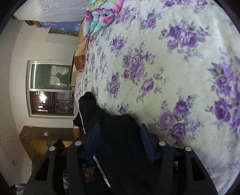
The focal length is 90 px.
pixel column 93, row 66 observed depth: 37.2 centimeters
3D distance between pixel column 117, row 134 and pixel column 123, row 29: 22.9 centimeters
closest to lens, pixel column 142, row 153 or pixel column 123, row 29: Pixel column 142, row 153
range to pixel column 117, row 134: 13.9 centimeters
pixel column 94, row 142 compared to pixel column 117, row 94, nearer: Pixel column 94, row 142
